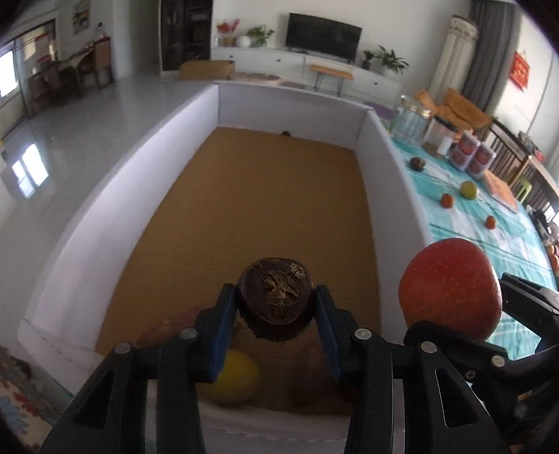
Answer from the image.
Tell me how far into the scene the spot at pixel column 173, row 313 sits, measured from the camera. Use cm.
19.3 cm.

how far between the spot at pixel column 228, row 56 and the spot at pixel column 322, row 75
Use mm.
1187 mm.

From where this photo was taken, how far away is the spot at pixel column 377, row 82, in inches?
84.7 in.

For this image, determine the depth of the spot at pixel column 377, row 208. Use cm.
28.9 cm.

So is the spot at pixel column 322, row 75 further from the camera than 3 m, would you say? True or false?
False.

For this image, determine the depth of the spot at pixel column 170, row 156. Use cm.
27.4 cm.

